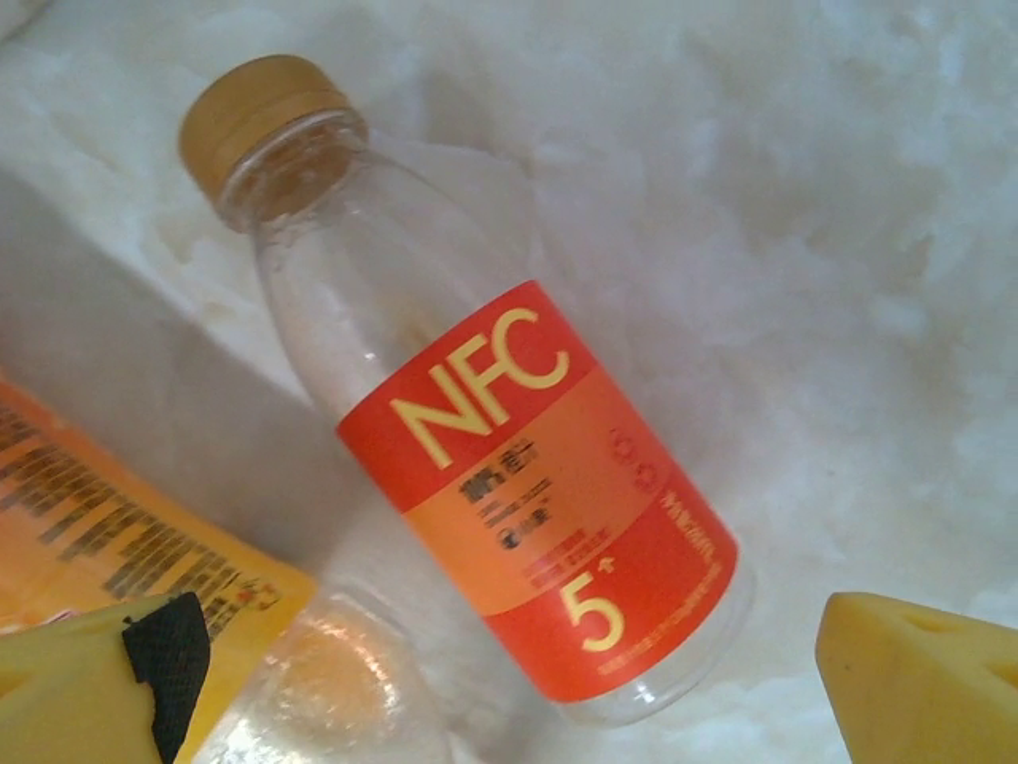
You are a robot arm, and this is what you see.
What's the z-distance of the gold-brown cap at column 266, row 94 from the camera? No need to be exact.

13 cm.

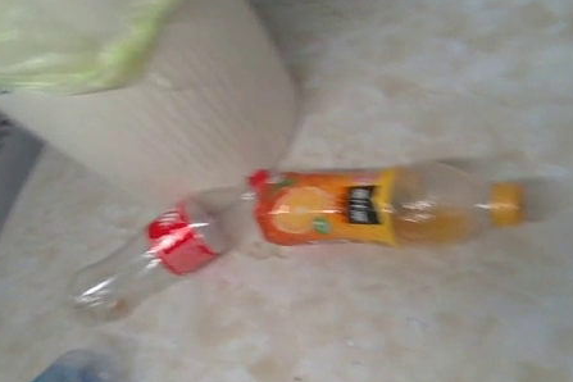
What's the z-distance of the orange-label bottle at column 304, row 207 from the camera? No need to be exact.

40 cm.

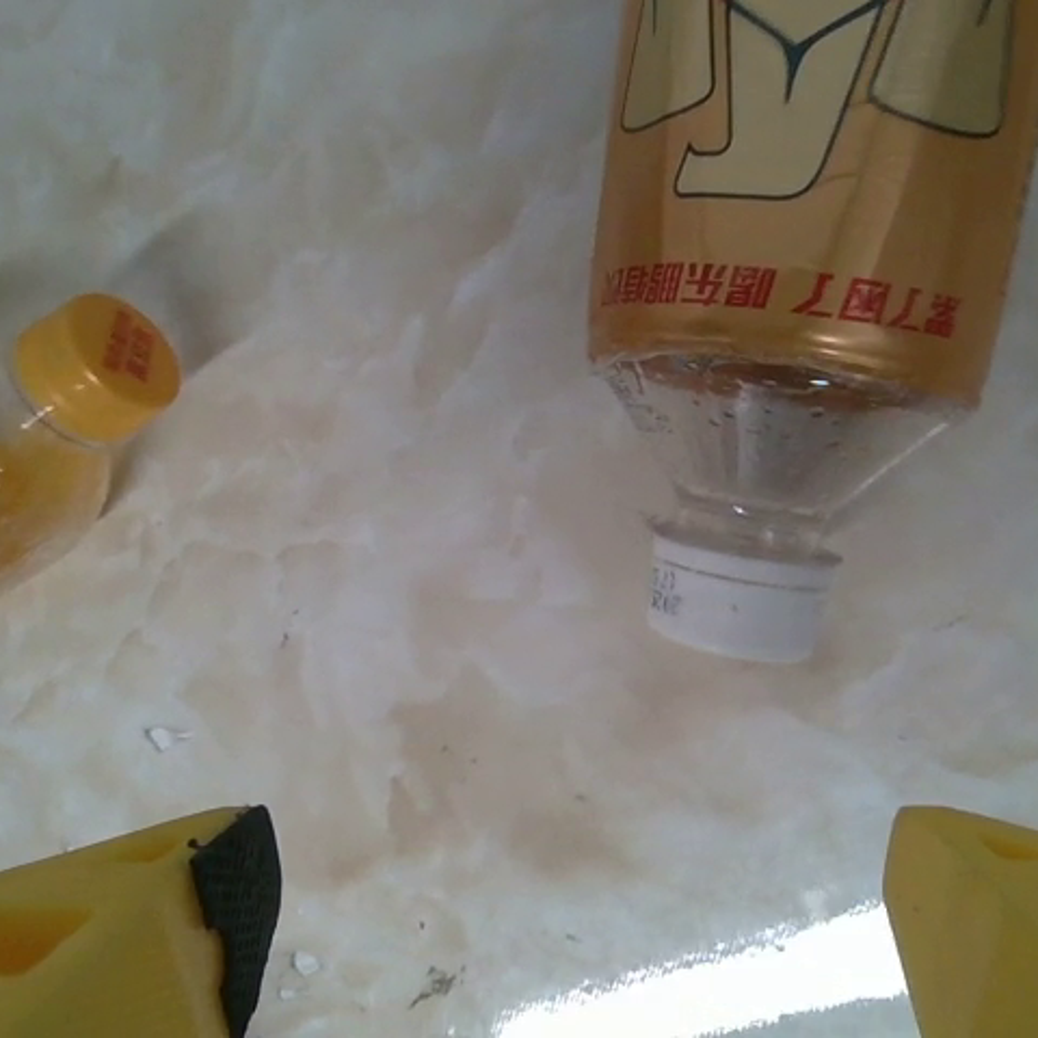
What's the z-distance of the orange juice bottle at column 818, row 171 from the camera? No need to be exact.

11 cm.

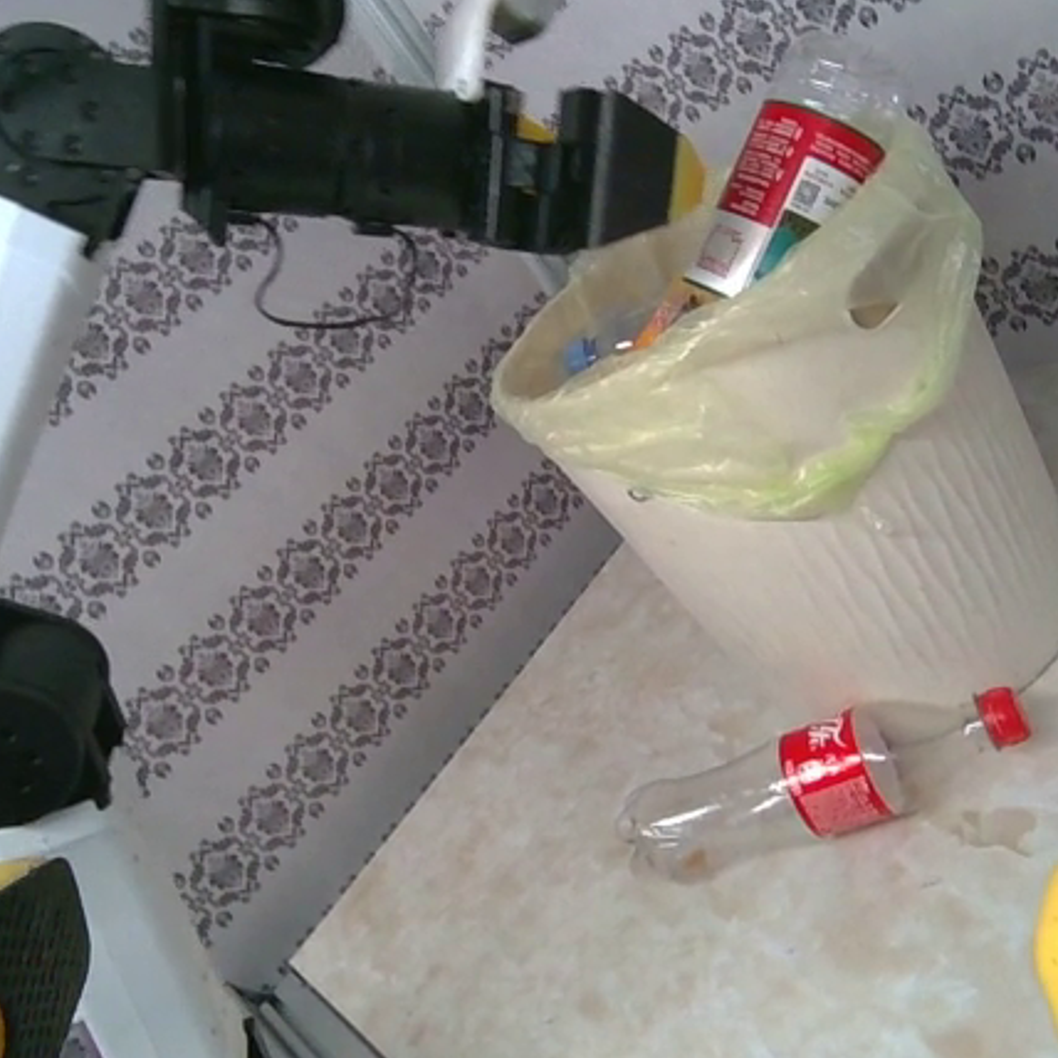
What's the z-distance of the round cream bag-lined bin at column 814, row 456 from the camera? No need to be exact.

46 cm.

